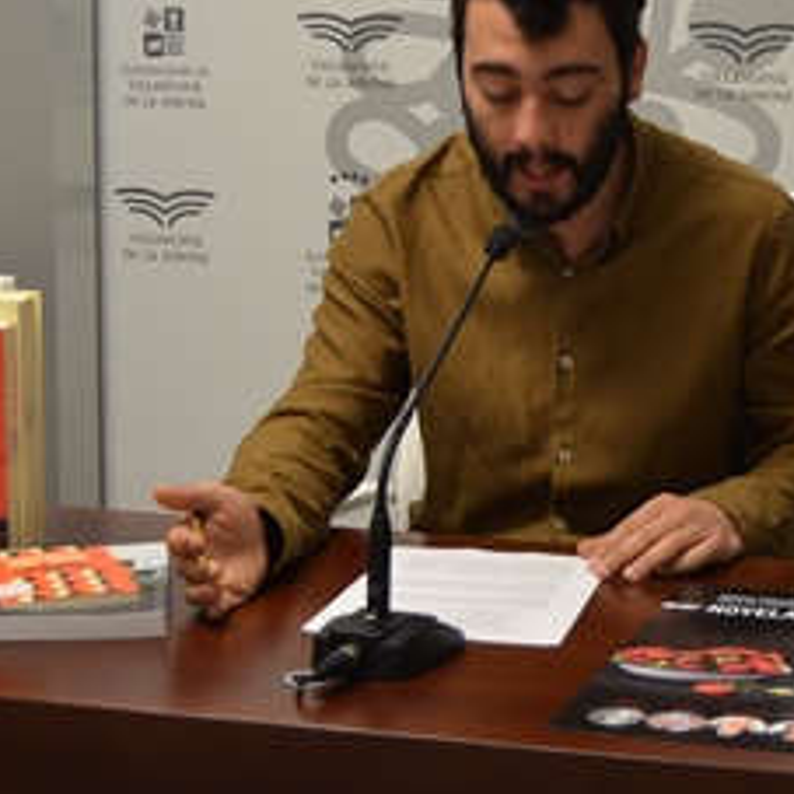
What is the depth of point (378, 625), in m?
1.895
